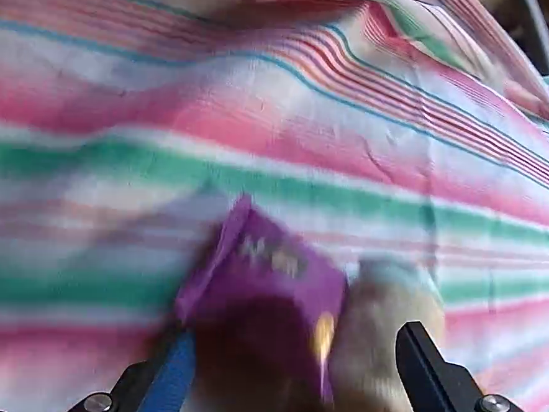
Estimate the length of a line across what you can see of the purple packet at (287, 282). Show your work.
Actual size: about 4.1 cm
Endpoints: (252, 348), (307, 245)
Size in the image = sqrt((307 - 252)^2 + (348 - 245)^2) = 117 px
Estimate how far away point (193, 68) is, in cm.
13.3
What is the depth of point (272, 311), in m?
0.118
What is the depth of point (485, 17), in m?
0.256
